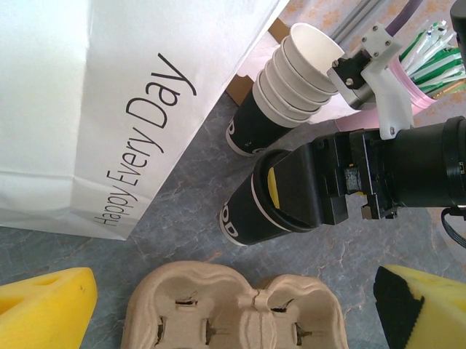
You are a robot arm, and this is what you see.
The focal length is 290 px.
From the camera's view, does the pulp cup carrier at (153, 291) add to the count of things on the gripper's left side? yes
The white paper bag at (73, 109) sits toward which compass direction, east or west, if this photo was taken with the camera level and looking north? west
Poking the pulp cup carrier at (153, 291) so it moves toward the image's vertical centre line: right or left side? left
